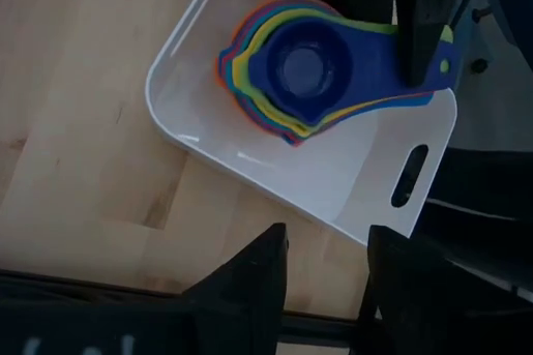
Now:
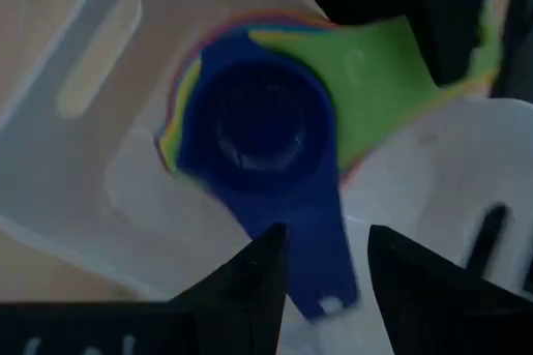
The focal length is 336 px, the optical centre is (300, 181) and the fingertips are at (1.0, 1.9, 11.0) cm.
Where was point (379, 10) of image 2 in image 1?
[372, 16]
